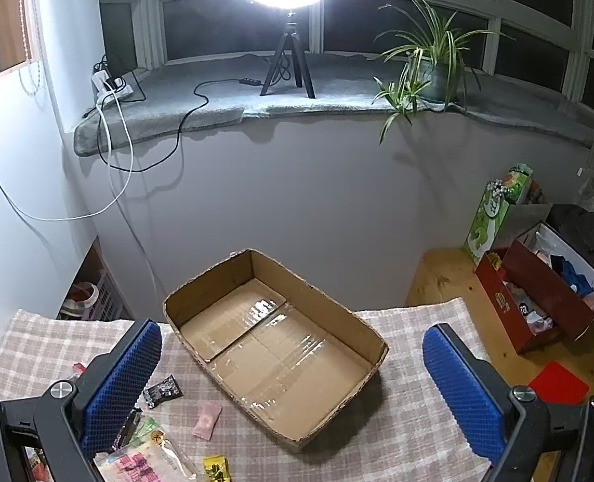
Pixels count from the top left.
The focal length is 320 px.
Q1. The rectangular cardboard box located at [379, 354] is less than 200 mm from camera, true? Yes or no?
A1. No.

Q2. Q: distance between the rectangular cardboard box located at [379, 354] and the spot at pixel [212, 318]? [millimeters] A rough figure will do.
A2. About 236 mm.

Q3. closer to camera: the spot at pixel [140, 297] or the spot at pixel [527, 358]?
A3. The spot at pixel [527, 358].

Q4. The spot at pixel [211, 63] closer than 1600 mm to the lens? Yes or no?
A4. Yes.

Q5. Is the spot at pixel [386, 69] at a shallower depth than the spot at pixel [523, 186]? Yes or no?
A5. No.

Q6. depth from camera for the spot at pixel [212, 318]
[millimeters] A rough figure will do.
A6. About 441 mm.

